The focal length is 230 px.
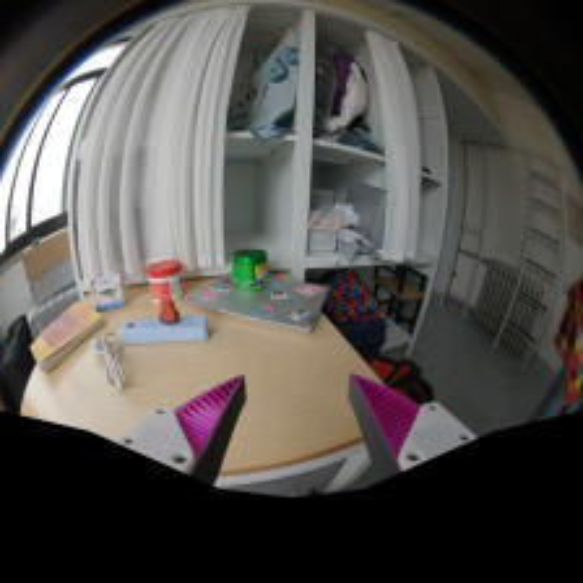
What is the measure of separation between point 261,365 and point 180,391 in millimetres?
133

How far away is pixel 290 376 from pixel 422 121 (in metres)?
1.382

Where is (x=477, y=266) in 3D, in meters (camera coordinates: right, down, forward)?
(2.031, -0.263, 1.847)

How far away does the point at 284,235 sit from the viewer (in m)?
0.844

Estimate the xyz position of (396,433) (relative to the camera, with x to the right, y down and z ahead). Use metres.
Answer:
(0.046, 0.062, 0.076)

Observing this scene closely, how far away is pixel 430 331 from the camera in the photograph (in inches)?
69.22

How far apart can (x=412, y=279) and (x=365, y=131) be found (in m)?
1.275

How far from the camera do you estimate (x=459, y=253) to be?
2.079 metres

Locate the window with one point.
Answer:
[37,162]

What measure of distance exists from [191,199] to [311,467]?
627 millimetres

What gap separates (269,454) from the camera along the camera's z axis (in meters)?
0.200

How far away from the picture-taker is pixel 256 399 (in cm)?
27.9

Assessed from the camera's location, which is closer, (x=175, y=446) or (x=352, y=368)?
(x=175, y=446)

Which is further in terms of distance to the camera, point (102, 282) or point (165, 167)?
point (165, 167)

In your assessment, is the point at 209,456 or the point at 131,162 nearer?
the point at 209,456

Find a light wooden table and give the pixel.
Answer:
(248,378)

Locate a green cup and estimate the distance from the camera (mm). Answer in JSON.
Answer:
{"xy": [248, 266], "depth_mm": 533}

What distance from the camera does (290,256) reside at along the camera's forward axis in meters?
0.748

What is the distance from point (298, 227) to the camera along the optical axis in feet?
2.315

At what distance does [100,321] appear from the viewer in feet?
1.232
